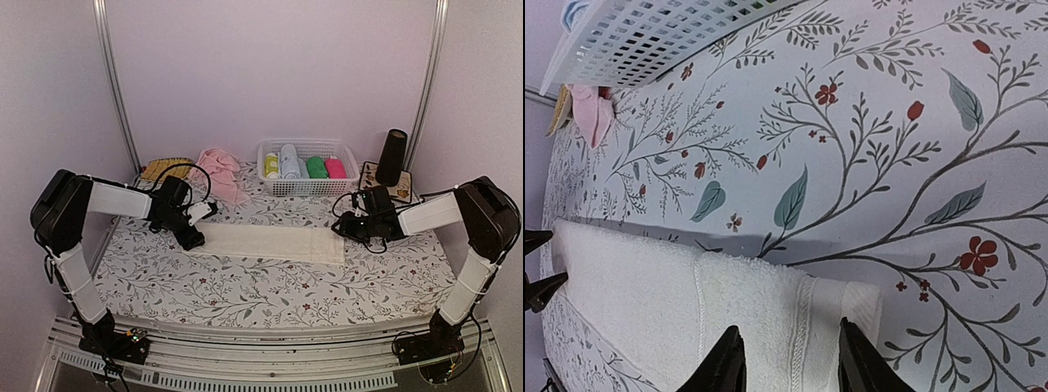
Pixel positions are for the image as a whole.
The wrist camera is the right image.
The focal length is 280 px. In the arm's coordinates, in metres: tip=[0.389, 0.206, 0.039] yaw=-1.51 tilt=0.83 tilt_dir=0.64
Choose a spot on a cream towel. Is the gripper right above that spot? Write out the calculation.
Cream towel: at (762, 310)
Where the gripper would land: (812, 326)
Error right in the picture ≈ -0.026 m
Error up in the picture ≈ 0.006 m
Picture right, in the arm's axes = (cos(yaw), sin(yaw)) = (cos(-1.51), sin(-1.51)) = (0.061, -0.998)
Picture up, in the arm's axes = (-sin(yaw), cos(yaw)) = (0.998, 0.061)
Move = error right × picture right + error up × picture up = -0.026 × (0.061, -0.998) + 0.006 × (0.998, 0.061) = (0.004, 0.026) m
New position = tip + move = (0.389, 0.206) + (0.004, 0.026) = (0.393, 0.232) m
Length of the move = √(0.004² + 0.026²) = 0.026 m
Lined up (within 0.02 m)? 0.026 ≥ 0.02, so no
